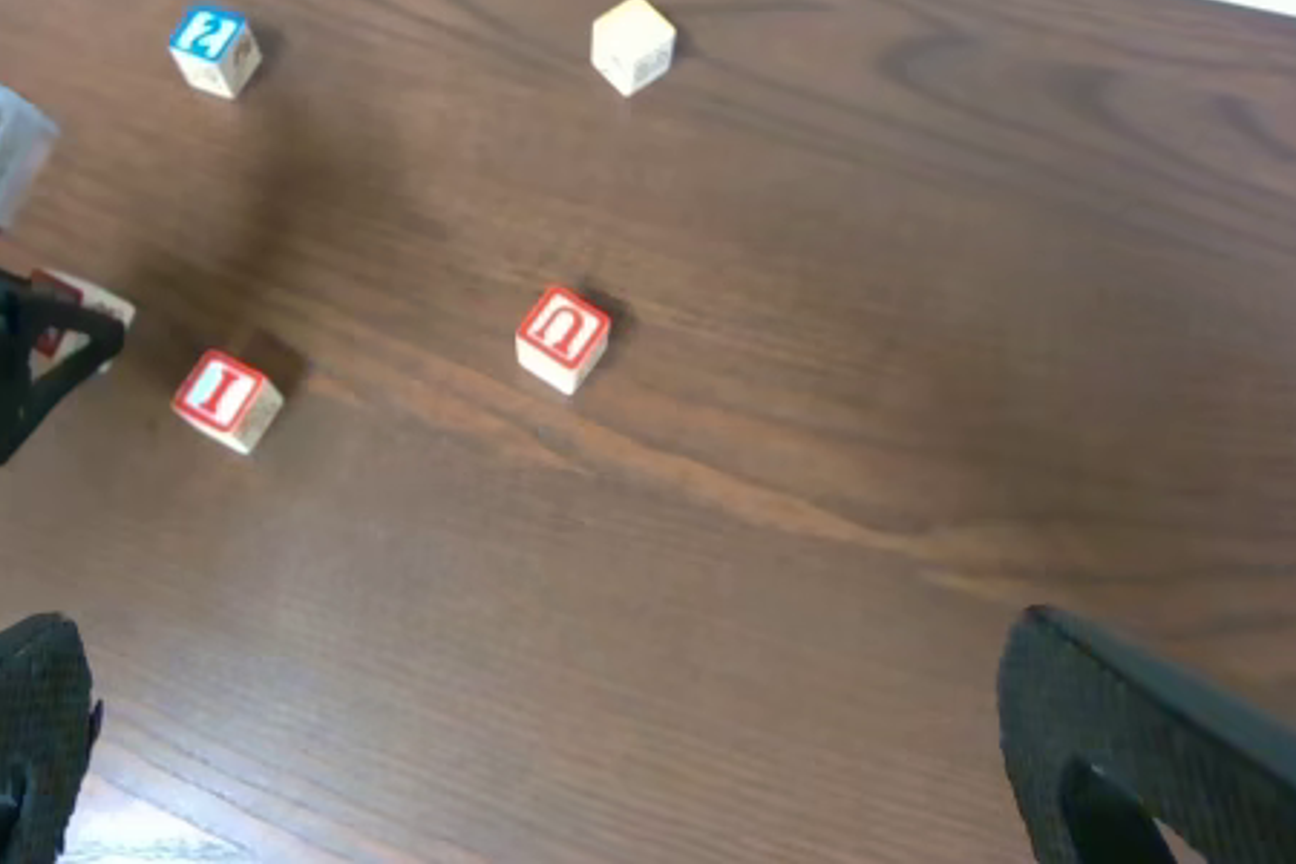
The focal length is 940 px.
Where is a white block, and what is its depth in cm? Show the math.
Pixel: (632, 33)
Edges: (603, 15), (660, 72)
Apparent span = sqrt((660 - 603)^2 + (72 - 15)^2) = 81 px
Real span ≈ 4.0 cm
Depth = focal length * real span / apparent span = 940 * 4.0 / 81 = 46.4 cm
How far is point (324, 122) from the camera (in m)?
0.48
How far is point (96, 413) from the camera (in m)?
0.42
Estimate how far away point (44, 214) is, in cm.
46.2
